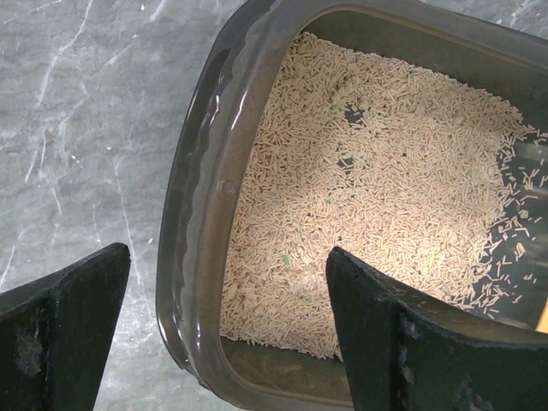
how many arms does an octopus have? Eight
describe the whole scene A dark, glossy tray with a raised rim sits on a grey surface with white marbling. Light beige pellets cover most of its base, with a few bare patches and a thinner scatter toward the right. Two black gripper fingers reach in from the bottom, and a bit of something yellow-orange shows at the right edge.
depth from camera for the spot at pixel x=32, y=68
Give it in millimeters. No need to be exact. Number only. 248
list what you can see A dark plastic tray, beige pellets, a grey marbled floor, two black gripper fingers and a bit of something yellow-orange at the right edge.
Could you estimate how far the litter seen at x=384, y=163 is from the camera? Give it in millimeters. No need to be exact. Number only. 287
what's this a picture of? A dark plastic tray of beige pellets on a grey marbled floor, seen from above between two black gripper fingers.
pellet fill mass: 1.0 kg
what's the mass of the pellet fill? The pellet fill mass is 1.0 kg.
